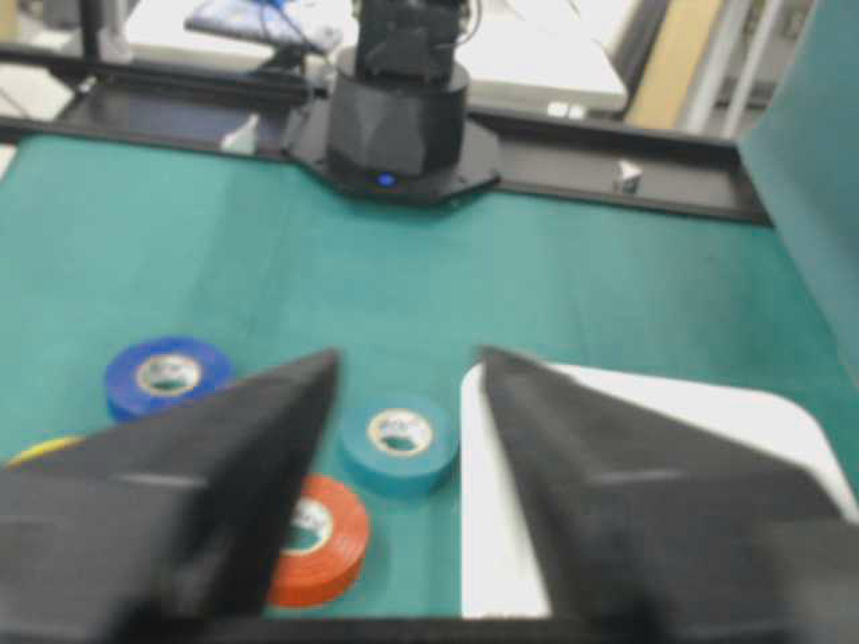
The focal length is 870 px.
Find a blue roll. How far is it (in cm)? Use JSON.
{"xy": [159, 374], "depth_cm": 52.0}
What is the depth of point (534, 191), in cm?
78.7
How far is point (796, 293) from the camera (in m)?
0.72
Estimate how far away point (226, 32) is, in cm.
110.6
